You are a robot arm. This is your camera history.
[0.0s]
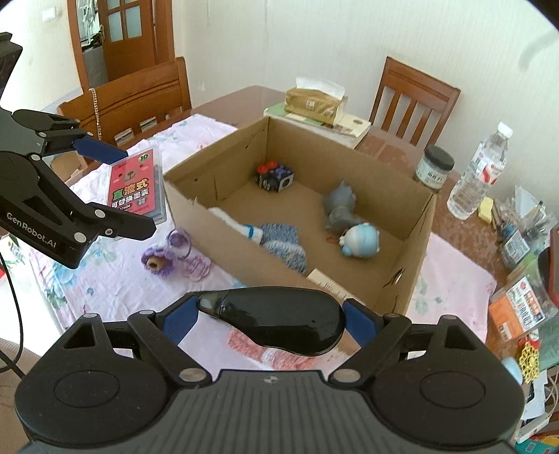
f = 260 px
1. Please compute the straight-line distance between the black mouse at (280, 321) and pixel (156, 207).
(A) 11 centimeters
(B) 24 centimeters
A
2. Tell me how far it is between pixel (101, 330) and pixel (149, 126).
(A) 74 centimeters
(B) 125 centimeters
A
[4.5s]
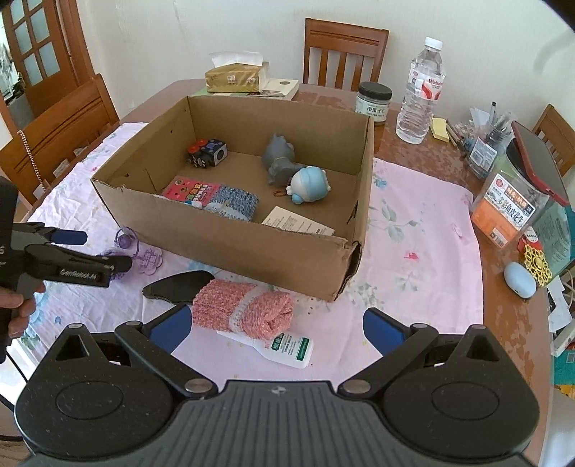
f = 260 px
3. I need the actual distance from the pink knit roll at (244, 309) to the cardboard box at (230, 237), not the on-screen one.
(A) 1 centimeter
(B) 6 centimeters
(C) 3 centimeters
B
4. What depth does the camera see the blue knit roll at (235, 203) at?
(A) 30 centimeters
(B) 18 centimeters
A
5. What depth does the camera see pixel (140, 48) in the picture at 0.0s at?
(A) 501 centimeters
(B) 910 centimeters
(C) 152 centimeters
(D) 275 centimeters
C
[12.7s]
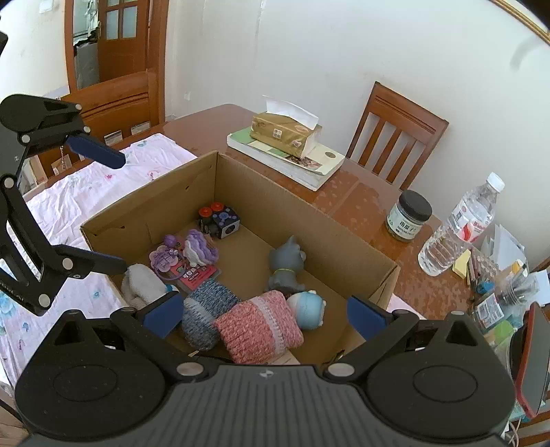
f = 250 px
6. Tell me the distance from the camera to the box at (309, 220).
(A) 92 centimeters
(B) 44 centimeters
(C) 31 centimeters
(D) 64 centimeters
C
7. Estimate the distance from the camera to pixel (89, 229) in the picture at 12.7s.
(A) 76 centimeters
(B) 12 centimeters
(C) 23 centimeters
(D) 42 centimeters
C
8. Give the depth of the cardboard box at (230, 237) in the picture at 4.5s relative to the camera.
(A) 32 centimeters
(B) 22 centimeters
B
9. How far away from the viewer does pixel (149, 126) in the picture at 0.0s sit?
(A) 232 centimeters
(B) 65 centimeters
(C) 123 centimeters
B
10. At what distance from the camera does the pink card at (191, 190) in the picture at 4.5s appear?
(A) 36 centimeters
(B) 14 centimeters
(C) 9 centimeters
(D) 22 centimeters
A
